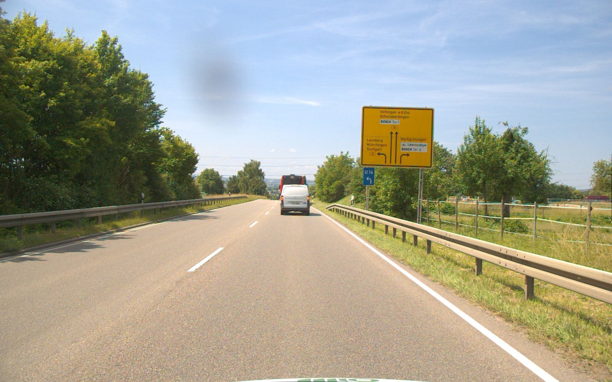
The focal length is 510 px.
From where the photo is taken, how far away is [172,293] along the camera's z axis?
7690 mm

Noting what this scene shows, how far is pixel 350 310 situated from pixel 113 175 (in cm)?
2622

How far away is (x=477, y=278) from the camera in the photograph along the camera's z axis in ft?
27.7

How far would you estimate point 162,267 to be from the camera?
10212 millimetres

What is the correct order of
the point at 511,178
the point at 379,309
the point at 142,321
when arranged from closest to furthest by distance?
the point at 142,321
the point at 379,309
the point at 511,178

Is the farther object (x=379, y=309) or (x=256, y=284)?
(x=256, y=284)

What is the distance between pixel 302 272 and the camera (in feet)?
31.9

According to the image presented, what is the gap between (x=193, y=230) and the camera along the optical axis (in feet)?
63.3

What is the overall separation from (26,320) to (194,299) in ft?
6.86

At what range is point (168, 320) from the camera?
6.18 m

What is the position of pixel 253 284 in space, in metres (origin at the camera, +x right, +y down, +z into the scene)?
(-0.93, 1.49, 8.33)

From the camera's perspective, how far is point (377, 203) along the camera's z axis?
38973 millimetres

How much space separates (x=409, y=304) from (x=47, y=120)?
798 inches

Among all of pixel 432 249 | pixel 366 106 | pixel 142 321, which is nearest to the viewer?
pixel 142 321

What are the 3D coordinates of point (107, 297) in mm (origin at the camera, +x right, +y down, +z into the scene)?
(-2943, 1509, 7428)

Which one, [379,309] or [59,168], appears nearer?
[379,309]

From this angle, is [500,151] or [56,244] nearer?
[56,244]

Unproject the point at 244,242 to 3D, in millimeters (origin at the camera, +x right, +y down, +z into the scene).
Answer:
(-1943, 1521, 15091)

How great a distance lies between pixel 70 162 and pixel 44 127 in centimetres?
174

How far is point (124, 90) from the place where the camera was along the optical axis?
87.5ft

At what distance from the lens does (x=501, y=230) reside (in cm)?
2422

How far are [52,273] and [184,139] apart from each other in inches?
1452

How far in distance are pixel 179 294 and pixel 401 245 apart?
7.16 metres
